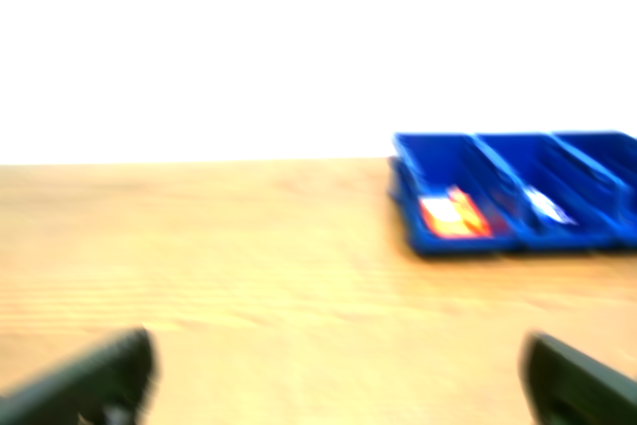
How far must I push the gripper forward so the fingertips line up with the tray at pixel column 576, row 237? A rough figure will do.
268 mm
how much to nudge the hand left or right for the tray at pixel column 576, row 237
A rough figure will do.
Right: 224 mm
